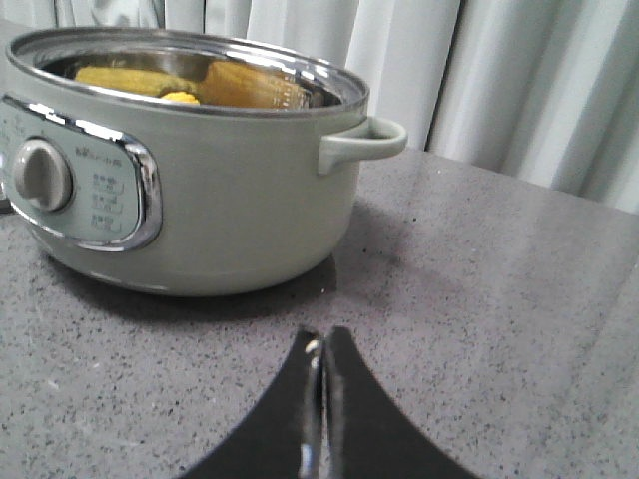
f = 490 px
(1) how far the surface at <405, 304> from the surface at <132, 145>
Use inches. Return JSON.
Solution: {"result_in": 8.5}
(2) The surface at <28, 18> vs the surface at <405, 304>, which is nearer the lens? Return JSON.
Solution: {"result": "surface at <405, 304>"}
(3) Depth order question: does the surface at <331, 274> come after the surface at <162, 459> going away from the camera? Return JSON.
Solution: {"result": true}
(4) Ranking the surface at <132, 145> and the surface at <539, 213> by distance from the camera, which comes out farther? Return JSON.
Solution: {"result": "surface at <539, 213>"}
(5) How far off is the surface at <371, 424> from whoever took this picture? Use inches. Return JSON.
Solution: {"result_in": 2.9}
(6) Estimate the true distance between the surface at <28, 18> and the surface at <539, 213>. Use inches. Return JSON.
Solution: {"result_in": 39.6}
